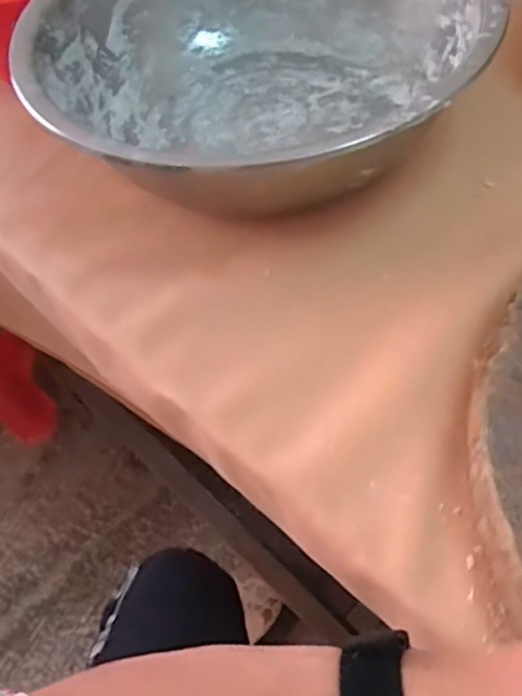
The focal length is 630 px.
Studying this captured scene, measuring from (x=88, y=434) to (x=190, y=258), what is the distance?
796 mm

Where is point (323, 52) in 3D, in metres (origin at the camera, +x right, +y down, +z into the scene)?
(0.057, -0.272, 0.556)

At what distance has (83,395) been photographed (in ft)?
3.839

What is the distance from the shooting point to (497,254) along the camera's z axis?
0.406m

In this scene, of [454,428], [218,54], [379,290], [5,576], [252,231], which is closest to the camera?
[454,428]

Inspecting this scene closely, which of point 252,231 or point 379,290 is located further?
point 252,231

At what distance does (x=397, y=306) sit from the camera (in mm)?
393

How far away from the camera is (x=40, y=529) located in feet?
3.766

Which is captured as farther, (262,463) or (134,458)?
(134,458)

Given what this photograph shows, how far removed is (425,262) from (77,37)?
0.335 m

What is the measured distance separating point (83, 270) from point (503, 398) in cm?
30.7

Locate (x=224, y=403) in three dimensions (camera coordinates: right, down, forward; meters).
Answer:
(-0.022, 0.033, 0.385)

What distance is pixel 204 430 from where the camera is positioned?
1.266ft

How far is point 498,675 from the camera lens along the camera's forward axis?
0.211 meters

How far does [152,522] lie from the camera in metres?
1.086

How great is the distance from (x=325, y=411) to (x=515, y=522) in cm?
12.0

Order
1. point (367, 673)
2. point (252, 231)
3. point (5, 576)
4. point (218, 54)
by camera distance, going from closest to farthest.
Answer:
1. point (367, 673)
2. point (252, 231)
3. point (218, 54)
4. point (5, 576)

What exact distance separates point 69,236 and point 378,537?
12.44 inches

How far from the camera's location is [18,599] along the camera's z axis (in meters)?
1.065

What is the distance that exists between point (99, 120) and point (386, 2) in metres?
0.277

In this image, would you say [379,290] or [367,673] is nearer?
[367,673]

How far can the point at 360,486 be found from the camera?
33.9 cm

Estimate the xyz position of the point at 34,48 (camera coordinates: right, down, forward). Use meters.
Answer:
(-0.164, -0.216, 0.448)
